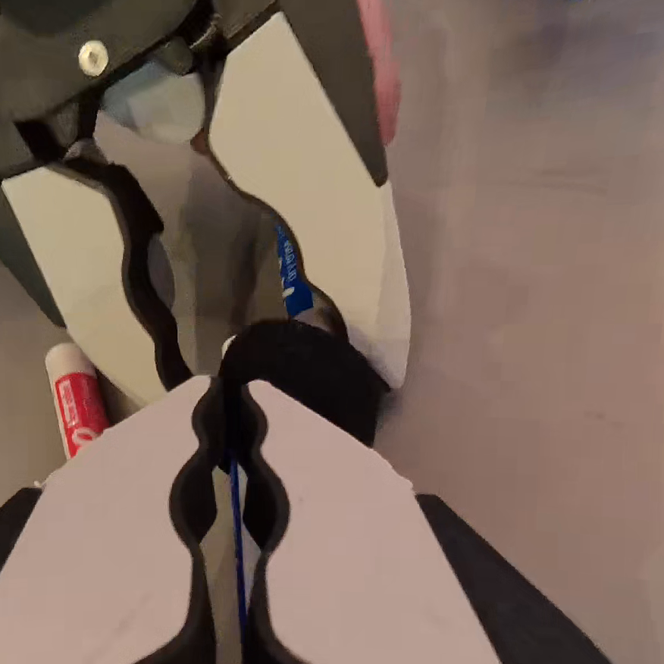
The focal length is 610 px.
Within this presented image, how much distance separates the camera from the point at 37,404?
240 millimetres

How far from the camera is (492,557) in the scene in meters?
0.084

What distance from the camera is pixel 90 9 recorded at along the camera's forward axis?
0.131 m

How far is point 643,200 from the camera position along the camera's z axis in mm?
192

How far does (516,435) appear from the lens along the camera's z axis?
0.163 metres

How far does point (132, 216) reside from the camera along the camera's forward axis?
0.156m

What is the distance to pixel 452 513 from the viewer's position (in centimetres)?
9.1

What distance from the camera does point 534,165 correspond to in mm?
214

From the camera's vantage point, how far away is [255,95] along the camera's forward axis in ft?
0.460
